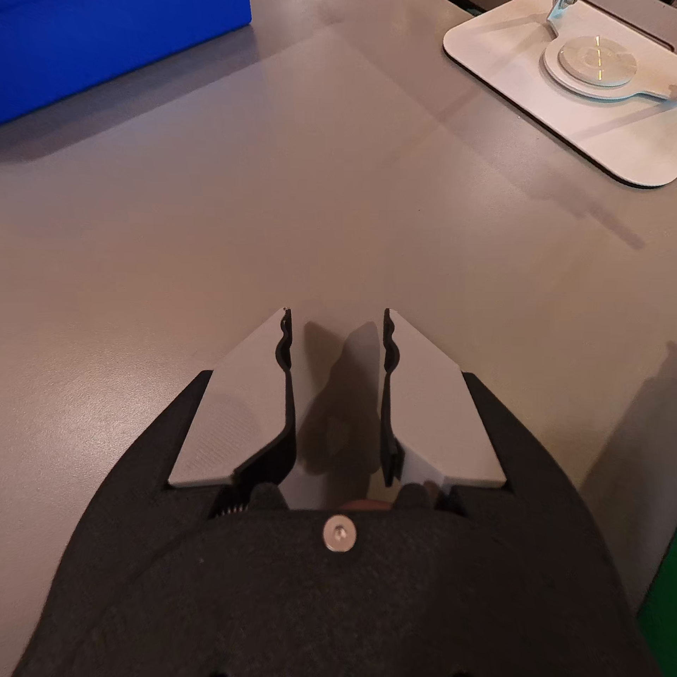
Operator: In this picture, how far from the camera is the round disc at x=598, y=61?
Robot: About 0.24 m.
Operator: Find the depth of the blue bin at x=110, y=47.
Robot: About 0.22 m.
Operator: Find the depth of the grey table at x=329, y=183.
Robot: About 0.20 m.
